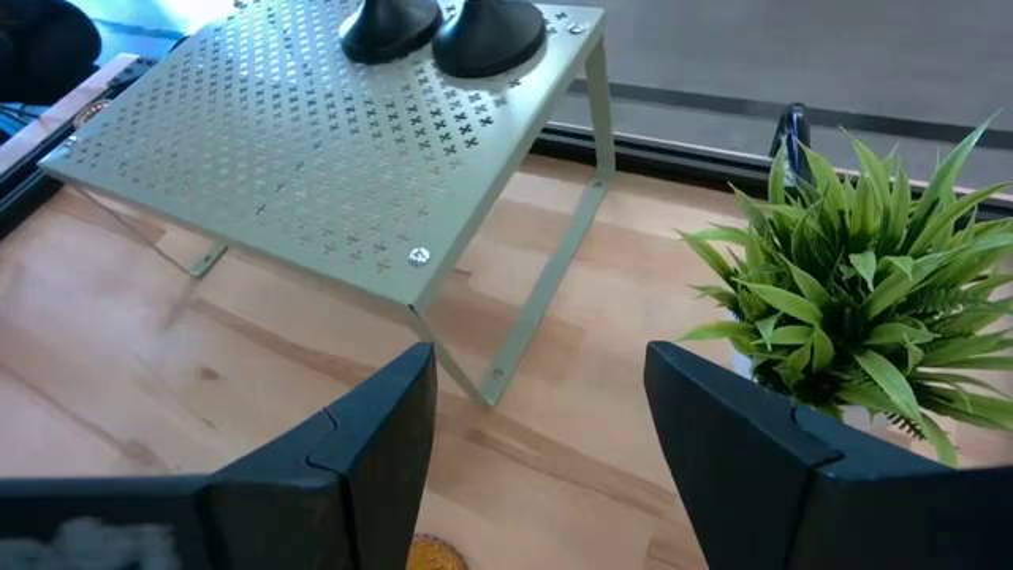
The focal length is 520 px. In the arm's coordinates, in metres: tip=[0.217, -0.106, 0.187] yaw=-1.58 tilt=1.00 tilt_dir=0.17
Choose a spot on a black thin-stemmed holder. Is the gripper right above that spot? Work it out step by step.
Black thin-stemmed holder: pixel (491, 38)
Going straight down, the gripper lands at: (621, 534)
Offset right in the picture ≈ -0.029 m
Offset up in the picture ≈ 0.220 m
Picture right, in the arm's axes = (cos(yaw), sin(yaw)) = (cos(-1.58), sin(-1.58)) = (-0.009, -1.000)
Picture up, in the arm's axes = (-sin(yaw), cos(yaw)) = (1.000, -0.009)
Move = offset right * picture right + offset up * picture up = -0.029 * (-0.009, -1.000) + 0.220 * (1.000, -0.009) = (0.220, 0.027) m
Goal = tip + move = (0.217, -0.106) + (0.220, 0.027) = (0.437, -0.079) m
Distance to move = sqrt(0.220^2 + 0.027^2) = 0.222 m
Lined up (within 0.02 m)? 0.222 >= 0.02, so no
